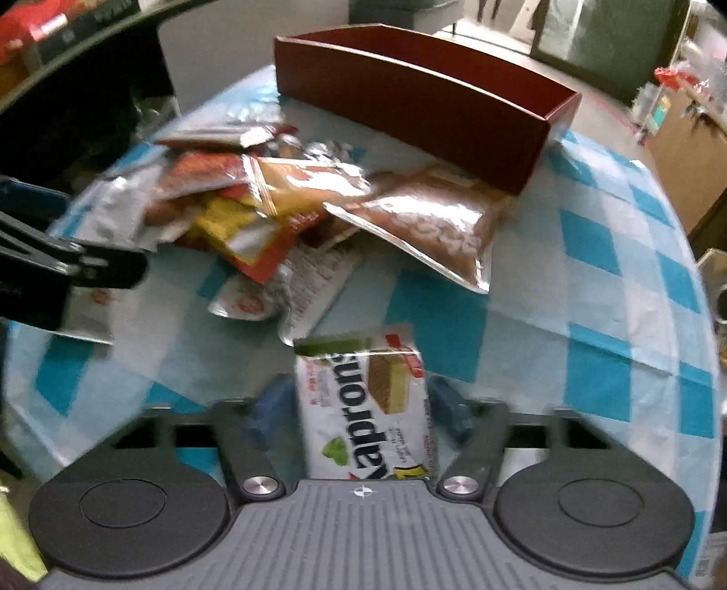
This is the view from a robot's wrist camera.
The wafer pack seen at column 364, row 404 — depth? Tell me briefly.
Answer:
Estimated at 0.143 metres.
Is the point at column 318, row 100 more distant from the camera than 0.15 metres? Reply YES or NO.
Answer:
YES
In this picture, how far from the camera is the point at column 78, row 360? Tell me briefly.
Answer:
Somewhere near 0.156 metres.
depth of the point at column 78, row 346
Answer in a sentence.
Answer:
The camera is 0.161 metres from the point at column 78, row 346.
Would the point at column 592, row 337 be more than 0.09 metres from the camera in this shot? Reply YES or NO.
Answer:
YES
camera to the point at column 445, row 311 distance pls
Answer in a sentence.
Answer:
The depth is 0.184 metres.
What's the distance to the point at column 323, row 302 from the camera position? Answer in a sentence.
Answer:
It's about 0.180 metres away.
Could you work out the distance between the wafer pack seen at column 364, row 404 and the point at column 318, row 100? Tell me briefly.
Answer:
Roughly 0.286 metres in a straight line.
